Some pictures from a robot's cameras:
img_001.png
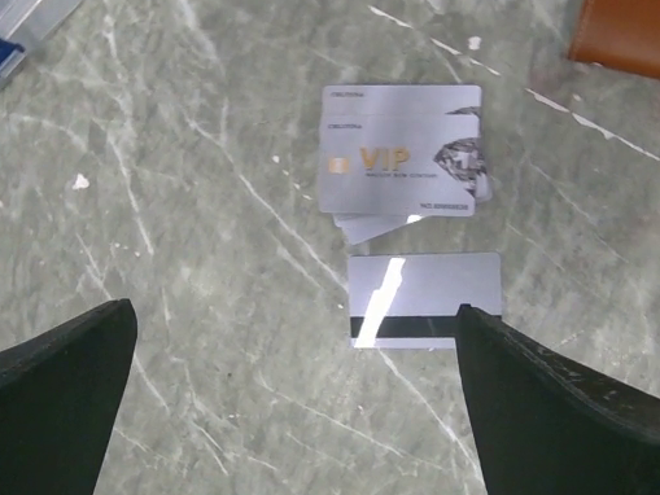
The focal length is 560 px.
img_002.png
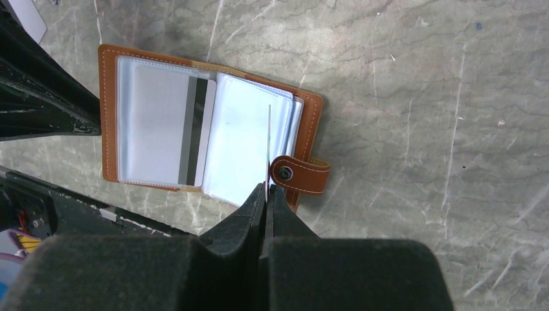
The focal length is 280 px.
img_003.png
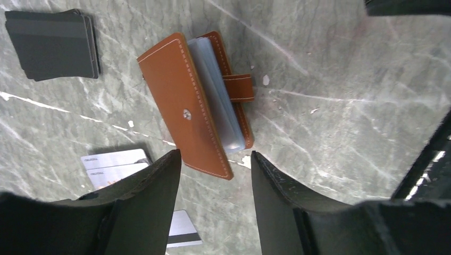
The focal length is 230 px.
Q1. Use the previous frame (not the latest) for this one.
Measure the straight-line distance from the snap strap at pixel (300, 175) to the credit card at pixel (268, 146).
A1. 1.4 in

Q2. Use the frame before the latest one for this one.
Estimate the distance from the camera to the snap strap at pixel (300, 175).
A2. 6.6 in

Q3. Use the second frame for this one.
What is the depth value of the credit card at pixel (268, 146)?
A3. 7.5 in

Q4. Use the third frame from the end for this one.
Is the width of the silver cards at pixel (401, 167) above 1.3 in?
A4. yes

